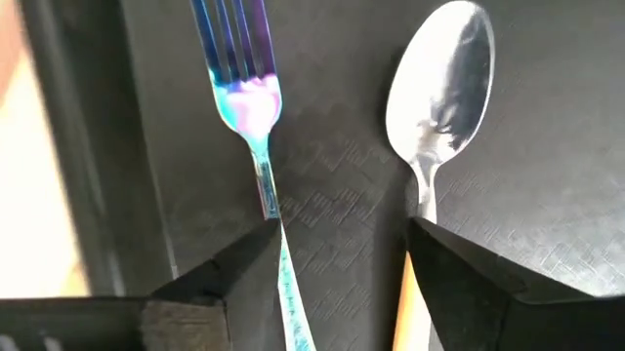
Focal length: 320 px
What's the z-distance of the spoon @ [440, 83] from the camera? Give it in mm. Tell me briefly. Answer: From the lens, the spoon @ [440, 83] is about 126 millimetres away.
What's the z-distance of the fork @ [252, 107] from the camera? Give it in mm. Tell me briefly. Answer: From the lens, the fork @ [252, 107] is about 123 millimetres away.
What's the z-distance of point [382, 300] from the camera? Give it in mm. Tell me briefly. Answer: From the lens, point [382, 300] is about 143 millimetres away.
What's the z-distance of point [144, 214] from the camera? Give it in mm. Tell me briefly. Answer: From the lens, point [144, 214] is about 116 millimetres away.
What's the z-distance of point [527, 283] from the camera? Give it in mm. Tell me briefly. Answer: From the lens, point [527, 283] is about 63 millimetres away.
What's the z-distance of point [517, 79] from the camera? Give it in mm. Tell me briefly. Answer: From the lens, point [517, 79] is about 144 millimetres away.
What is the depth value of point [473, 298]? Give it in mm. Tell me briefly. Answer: Seen from the camera, point [473, 298] lies at a depth of 70 millimetres.
